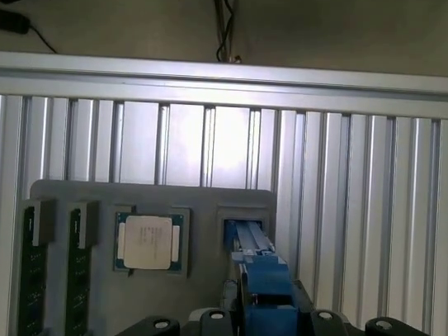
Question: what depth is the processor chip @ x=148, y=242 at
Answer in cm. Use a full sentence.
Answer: Looking through the camera, the processor chip @ x=148, y=242 is about 25.8 cm away.

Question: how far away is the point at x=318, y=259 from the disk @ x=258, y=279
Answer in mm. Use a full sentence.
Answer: A string stretched from the disk @ x=258, y=279 to the point at x=318, y=259 would measure 184 mm.

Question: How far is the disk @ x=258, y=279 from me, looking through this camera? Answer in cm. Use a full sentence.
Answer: The disk @ x=258, y=279 sits 11.3 cm from the camera.

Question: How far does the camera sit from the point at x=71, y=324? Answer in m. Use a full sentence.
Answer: The camera is separated from the point at x=71, y=324 by 0.252 m.

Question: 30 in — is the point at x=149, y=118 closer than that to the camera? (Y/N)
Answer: Y.

